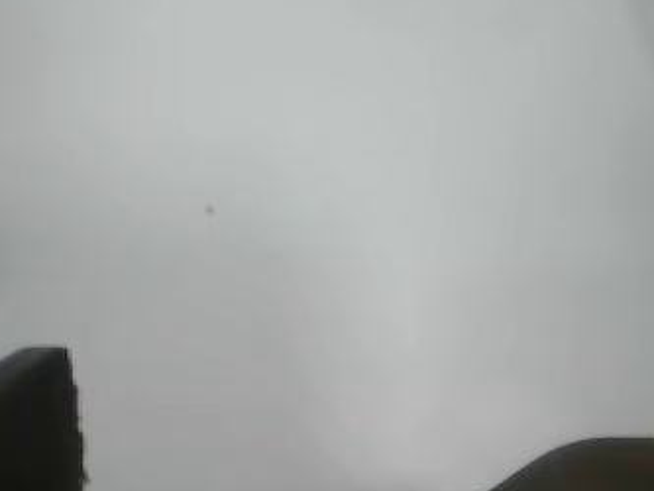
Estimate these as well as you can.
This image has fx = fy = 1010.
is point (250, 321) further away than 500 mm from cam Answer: no
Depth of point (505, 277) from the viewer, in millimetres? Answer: around 318 mm
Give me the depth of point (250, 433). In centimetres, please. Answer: around 31.6 cm
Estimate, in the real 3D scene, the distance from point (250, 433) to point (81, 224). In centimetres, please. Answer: around 8.3 cm
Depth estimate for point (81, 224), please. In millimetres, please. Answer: around 326 mm
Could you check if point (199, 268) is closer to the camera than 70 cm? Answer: yes
